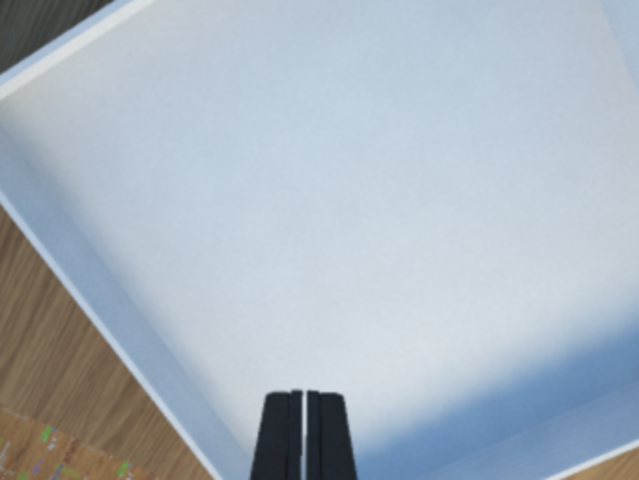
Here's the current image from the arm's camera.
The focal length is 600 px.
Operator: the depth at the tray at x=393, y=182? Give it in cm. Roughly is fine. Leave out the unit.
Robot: 31
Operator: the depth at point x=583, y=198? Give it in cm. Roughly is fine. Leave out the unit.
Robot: 31
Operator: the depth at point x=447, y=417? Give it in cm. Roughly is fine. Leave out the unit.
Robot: 37
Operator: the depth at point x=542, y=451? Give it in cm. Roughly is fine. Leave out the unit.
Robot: 35
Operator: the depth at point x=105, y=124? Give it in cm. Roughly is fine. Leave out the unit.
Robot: 30
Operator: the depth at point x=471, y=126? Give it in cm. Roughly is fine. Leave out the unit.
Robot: 30
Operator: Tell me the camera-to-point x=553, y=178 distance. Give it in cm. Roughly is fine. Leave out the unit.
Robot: 31
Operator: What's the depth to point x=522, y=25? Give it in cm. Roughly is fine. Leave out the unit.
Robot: 28
